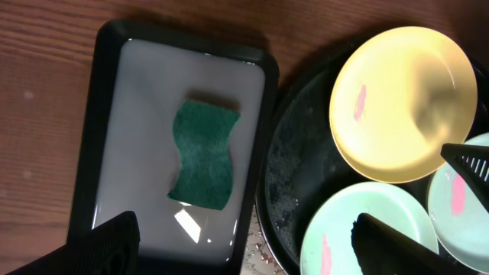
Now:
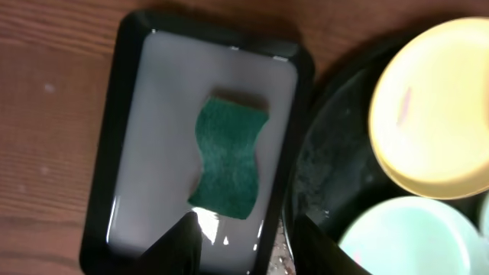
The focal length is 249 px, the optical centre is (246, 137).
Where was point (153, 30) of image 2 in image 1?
[130, 38]
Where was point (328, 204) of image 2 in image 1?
[297, 193]
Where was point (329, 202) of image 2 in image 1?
[298, 192]
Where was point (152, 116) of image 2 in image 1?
[131, 118]
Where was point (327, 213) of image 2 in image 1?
[297, 201]
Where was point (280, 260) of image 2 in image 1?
[256, 246]
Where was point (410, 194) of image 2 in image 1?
[368, 179]
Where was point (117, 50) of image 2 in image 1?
[96, 58]
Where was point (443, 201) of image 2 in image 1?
[396, 185]
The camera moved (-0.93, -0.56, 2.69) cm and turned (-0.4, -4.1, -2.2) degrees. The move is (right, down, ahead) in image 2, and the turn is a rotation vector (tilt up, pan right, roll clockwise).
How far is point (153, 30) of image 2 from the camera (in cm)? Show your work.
Match in image 1: (130, 38)
Lens distortion: small
With the camera's turn undone = (130, 38) rotated by (0.4, 4.1, 2.2) degrees = (154, 35)
Parallax in y = 35 - 30 = 5 px, too small to triangulate
Depth: about 25.8 cm
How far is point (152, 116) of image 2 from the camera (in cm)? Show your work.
Match in image 1: (131, 118)
Lens distortion: small
With the camera's turn undone = (131, 118) rotated by (0.4, 4.1, 2.2) degrees = (153, 113)
Parallax in y = 113 - 116 = -3 px, too small to triangulate
Depth: about 26.9 cm
